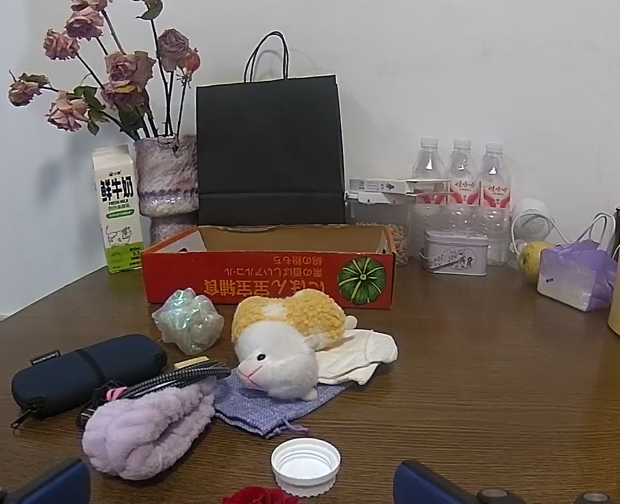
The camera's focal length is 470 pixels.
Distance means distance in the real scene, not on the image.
The segment joining the point at (9, 249) and the point at (205, 172) has a length of 62 cm.
The point at (9, 249) has a depth from the camera of 102 cm.
When the point at (231, 113) and the point at (78, 338) are compared by camera distance, the farther is the point at (231, 113).
Of the point at (59, 435) and the point at (80, 497), the one farther from the camera is the point at (59, 435).
